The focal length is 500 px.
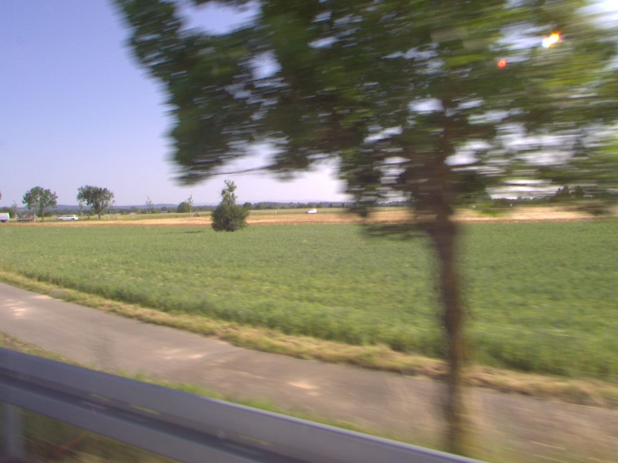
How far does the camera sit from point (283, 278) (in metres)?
20.6

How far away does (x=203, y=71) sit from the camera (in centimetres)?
367

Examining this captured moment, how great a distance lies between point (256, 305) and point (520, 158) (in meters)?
11.6

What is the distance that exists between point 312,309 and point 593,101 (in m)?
11.6

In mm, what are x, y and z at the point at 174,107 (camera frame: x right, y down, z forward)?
(-1064, -945, 3929)

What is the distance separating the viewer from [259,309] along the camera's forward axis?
1438 centimetres

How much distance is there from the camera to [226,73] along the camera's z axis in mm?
3654

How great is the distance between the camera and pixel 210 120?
3694 millimetres

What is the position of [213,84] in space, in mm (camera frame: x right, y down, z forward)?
(-729, -1076, 3766)

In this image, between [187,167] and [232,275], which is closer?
[187,167]

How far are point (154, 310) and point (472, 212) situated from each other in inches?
509

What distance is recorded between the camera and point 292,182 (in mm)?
4758

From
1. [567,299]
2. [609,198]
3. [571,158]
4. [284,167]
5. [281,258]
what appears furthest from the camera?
[281,258]

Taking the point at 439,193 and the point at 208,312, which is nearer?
the point at 439,193

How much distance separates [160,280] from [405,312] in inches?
407

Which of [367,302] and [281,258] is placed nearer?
[367,302]

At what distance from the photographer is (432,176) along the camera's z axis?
464 centimetres

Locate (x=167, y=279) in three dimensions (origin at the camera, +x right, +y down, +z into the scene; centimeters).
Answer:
(-617, 199, 2181)

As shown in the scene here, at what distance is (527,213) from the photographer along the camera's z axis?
4.41m

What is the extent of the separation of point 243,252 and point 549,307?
2026 centimetres

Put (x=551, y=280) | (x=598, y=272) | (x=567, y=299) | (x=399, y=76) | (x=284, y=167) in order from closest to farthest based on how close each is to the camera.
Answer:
(x=399, y=76), (x=284, y=167), (x=567, y=299), (x=551, y=280), (x=598, y=272)

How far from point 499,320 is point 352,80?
36.2ft

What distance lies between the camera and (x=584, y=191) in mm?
4029
